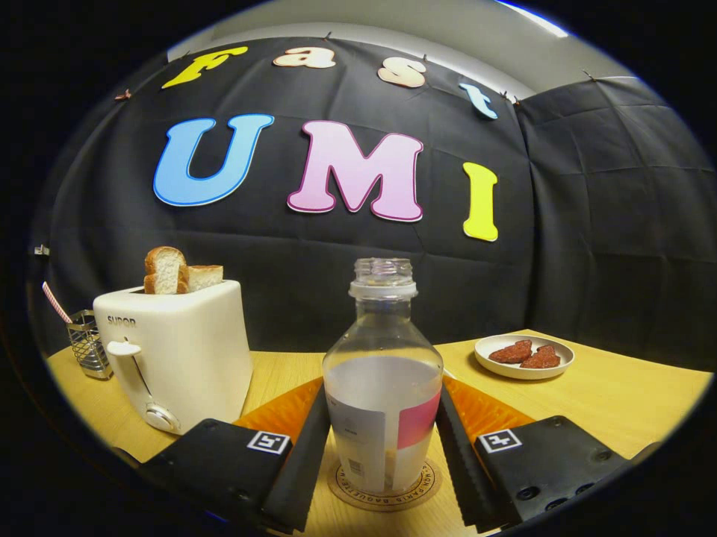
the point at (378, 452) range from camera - 3.6 inches
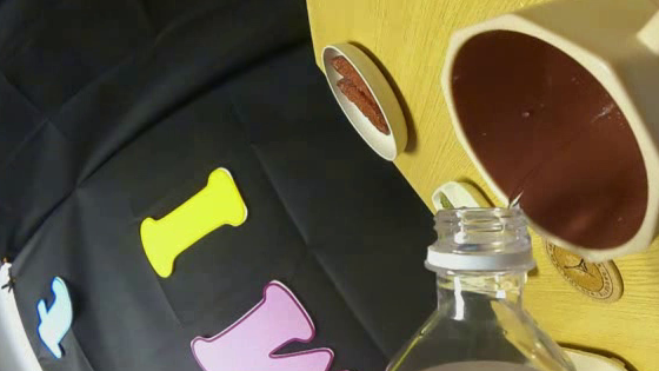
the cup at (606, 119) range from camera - 5.1 inches
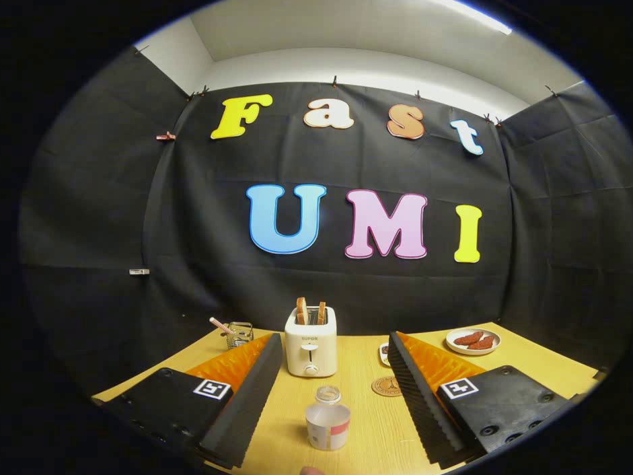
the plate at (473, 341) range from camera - 19.8 inches
